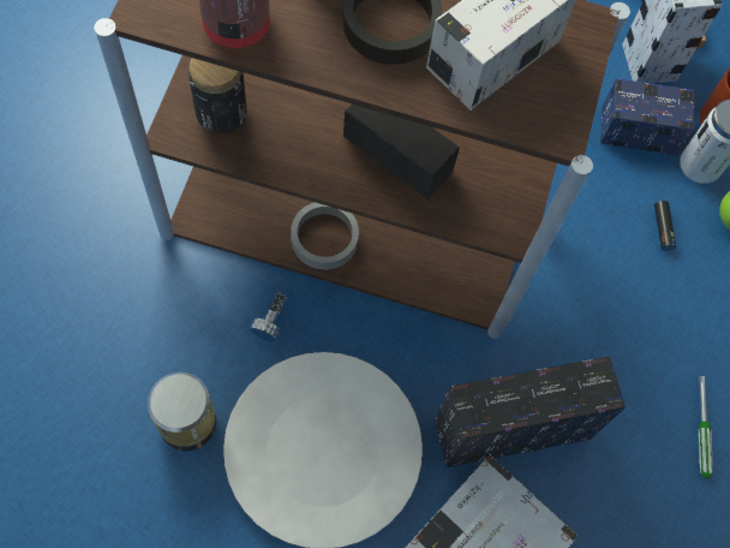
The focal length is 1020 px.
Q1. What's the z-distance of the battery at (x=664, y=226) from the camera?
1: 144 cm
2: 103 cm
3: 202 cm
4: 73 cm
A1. 1

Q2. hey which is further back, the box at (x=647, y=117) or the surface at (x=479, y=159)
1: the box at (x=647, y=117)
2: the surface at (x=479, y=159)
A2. 1

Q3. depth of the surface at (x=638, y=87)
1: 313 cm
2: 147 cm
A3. 2

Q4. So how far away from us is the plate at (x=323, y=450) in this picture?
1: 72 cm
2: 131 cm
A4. 2

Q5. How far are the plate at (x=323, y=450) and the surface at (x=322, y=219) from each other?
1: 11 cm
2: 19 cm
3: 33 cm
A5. 3

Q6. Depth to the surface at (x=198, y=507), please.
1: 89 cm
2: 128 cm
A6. 2

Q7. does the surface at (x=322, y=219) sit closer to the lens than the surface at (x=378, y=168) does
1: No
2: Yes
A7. 1

